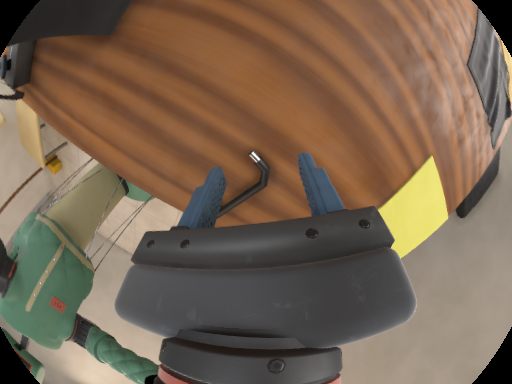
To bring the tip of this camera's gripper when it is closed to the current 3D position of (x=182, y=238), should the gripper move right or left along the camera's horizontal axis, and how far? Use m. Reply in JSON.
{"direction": "left", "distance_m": 0.036}

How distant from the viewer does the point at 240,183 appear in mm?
230

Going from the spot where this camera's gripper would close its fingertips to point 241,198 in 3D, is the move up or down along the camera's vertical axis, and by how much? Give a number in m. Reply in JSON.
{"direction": "down", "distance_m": 0.029}

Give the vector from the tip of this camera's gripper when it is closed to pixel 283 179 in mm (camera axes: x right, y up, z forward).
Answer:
(32, -4, 72)

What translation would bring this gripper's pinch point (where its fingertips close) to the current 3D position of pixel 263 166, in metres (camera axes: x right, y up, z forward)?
(0.005, 0.010, 0.049)

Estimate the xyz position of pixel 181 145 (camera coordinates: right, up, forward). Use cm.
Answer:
(-9.3, 5.8, 19.9)

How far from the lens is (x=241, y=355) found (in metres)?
0.025

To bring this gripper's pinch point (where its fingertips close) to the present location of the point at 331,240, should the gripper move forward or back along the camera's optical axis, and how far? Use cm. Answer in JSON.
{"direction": "back", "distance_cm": 9.8}

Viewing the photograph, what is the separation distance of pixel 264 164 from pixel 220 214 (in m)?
0.103

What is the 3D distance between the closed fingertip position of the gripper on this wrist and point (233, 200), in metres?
0.098

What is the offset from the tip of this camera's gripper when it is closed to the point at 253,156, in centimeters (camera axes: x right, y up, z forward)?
(-0.7, 2.0, 4.3)

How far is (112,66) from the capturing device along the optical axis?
127mm

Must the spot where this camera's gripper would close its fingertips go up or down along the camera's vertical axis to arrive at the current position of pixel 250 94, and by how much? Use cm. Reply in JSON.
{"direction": "up", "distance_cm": 8.1}

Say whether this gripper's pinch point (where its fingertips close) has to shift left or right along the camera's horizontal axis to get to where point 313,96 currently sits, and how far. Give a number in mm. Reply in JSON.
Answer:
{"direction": "right", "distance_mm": 57}

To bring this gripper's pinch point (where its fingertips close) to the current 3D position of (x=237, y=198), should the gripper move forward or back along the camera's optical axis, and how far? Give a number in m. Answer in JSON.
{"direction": "forward", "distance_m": 0.082}

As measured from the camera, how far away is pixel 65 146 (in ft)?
3.056

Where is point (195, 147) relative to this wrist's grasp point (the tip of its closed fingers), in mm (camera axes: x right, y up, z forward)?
(-78, 35, 49)

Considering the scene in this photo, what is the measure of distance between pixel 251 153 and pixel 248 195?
59mm

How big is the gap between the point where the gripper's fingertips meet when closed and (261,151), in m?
0.057
